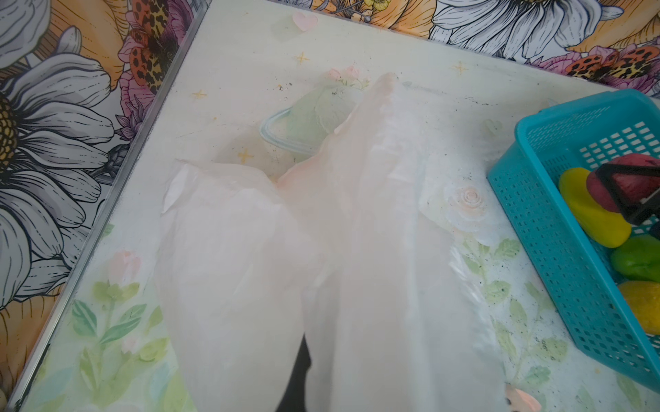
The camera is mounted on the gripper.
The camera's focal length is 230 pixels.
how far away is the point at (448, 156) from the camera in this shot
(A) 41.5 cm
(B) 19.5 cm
A
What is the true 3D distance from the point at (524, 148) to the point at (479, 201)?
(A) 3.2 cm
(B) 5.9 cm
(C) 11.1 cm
C
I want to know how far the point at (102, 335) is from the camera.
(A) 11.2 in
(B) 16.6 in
A
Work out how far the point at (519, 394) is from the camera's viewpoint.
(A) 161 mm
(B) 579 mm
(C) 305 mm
C
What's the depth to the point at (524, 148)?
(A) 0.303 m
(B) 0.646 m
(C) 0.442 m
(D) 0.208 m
A
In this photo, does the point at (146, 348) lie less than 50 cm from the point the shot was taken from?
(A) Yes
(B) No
A
